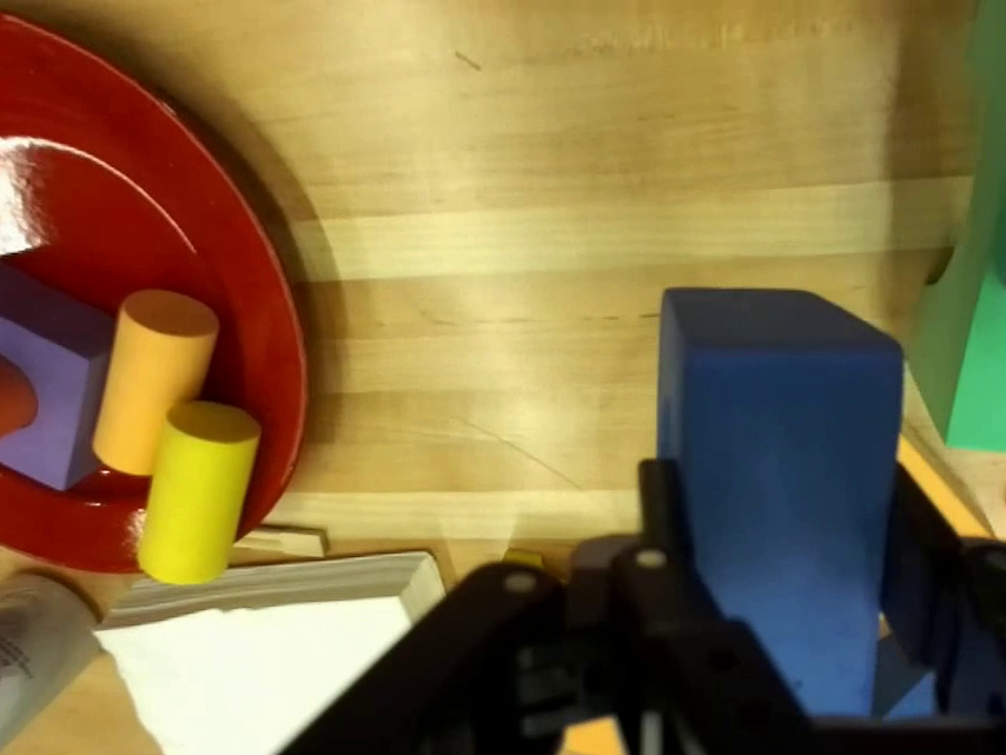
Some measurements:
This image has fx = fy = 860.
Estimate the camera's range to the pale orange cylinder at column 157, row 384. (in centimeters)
36.1 centimeters
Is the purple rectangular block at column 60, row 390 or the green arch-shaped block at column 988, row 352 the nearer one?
The green arch-shaped block
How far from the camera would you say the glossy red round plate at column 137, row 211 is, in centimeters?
36.7 centimeters
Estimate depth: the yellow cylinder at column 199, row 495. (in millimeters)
364 millimeters
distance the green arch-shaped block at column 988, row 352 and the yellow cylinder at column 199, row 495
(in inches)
12.2 inches
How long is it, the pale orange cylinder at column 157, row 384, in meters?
0.082 meters
